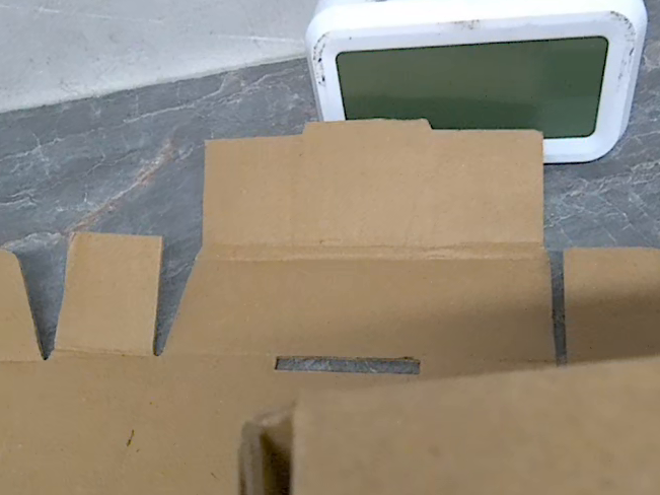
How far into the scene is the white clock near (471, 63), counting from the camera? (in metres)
0.290 m
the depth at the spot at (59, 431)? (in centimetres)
26.6 cm
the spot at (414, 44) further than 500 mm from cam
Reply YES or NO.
NO
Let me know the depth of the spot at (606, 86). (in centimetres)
28.8 cm
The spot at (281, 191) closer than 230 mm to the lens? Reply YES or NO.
NO
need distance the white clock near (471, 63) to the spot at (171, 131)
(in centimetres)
18.0 cm
